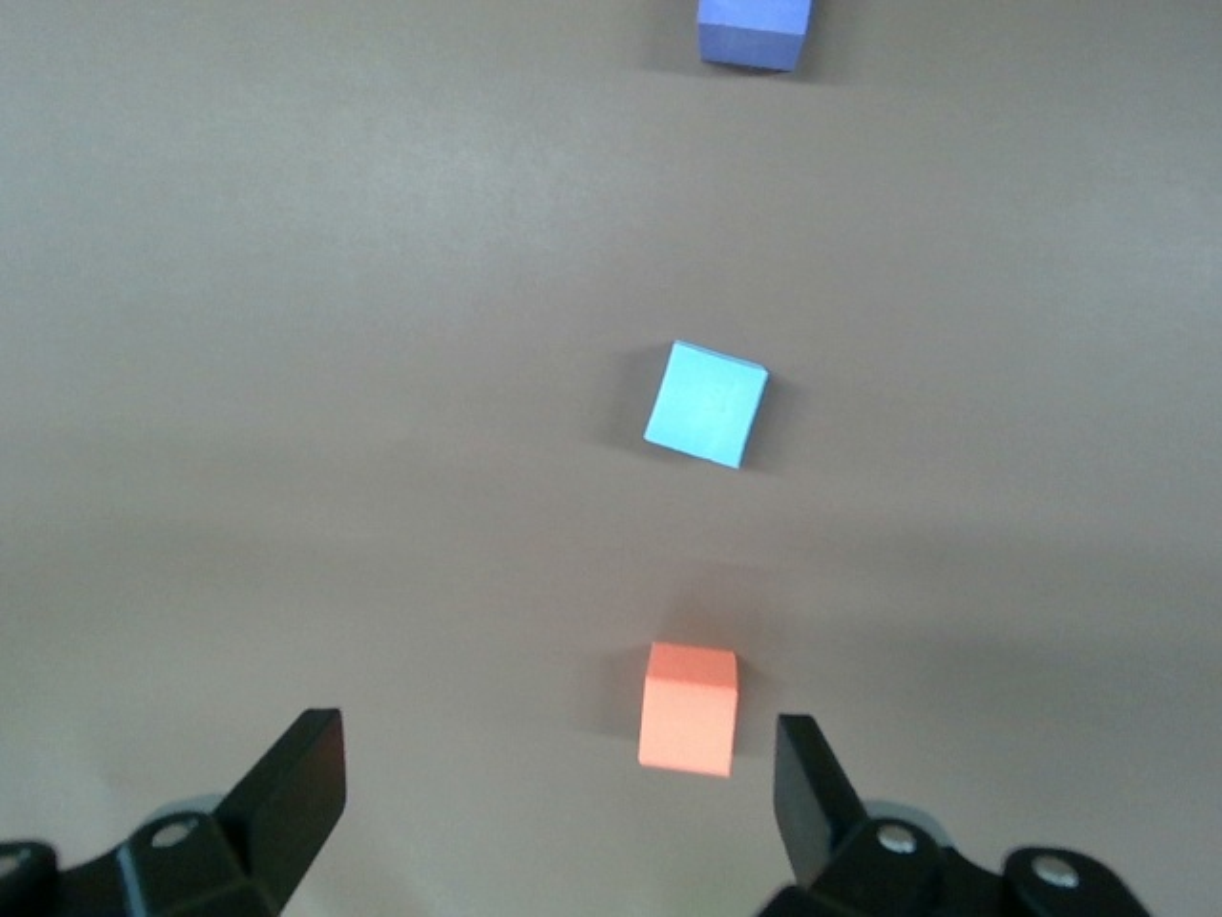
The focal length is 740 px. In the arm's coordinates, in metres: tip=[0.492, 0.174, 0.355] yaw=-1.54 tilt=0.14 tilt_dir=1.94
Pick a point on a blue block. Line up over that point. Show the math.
Blue block: pixel (749, 33)
Spot straight below the gripper: (664, 463)
Offset right in the image ≈ 0.053 m
Offset up in the image ≈ 0.255 m
Image right, in the arm's axes = (cos(yaw), sin(yaw)) = (cos(-1.54), sin(-1.54)) = (0.031, -1.000)
Image up, in the arm's axes = (-sin(yaw), cos(yaw)) = (1.000, 0.031)
Move = offset right · image right + offset up · image up = 0.053 · (0.031, -1.000) + 0.255 · (1.000, 0.031) = (0.257, -0.045) m
Target = tip + move = (0.492, 0.174) + (0.257, -0.045) = (0.749, 0.129) m
Distance to move = √(0.257² + (-0.045)²) = 0.261 m
Lined up to begin with (within 0.02 m)? 0.261 ≥ 0.02, so no
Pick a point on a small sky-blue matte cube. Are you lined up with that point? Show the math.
Small sky-blue matte cube: pixel (711, 392)
Spot straight below the gripper: (664, 463)
Offset right in the image ≈ 0.032 m
Offset up in the image ≈ 0.052 m
Image right, in the arm's axes = (cos(yaw), sin(yaw)) = (cos(-1.54), sin(-1.54)) = (0.031, -1.000)
Image up, in the arm's axes = (-sin(yaw), cos(yaw)) = (1.000, 0.031)
Move = offset right · image right + offset up · image up = 0.032 · (0.031, -1.000) + 0.052 · (1.000, 0.031) = (0.053, -0.030) m
Target = tip + move = (0.492, 0.174) + (0.053, -0.030) = (0.545, 0.144) m
Distance to move = √(0.053² + (-0.030)²) = 0.061 m
Lined up (within 0.02 m)? 0.061 ≥ 0.02, so no
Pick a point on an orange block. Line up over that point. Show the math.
Orange block: pixel (690, 707)
Spot straight below the gripper: (664, 463)
Offset right in the image ≈ 0.019 m
Offset up in the image ≈ -0.156 m
Image right, in the arm's axes = (cos(yaw), sin(yaw)) = (cos(-1.54), sin(-1.54)) = (0.031, -1.000)
Image up, in the arm's axes = (-sin(yaw), cos(yaw)) = (1.000, 0.031)
Move = offset right · image right + offset up · image up = 0.019 · (0.031, -1.000) + (-0.156) · (1.000, 0.031) = (-0.155, -0.024) m
Target = tip + move = (0.492, 0.174) + (-0.155, -0.024) = (0.337, 0.150) m
Distance to move = √((-0.155)² + (-0.024)²) = 0.157 m
Lined up to begin with (within 0.02 m)? 0.157 ≥ 0.02, so no
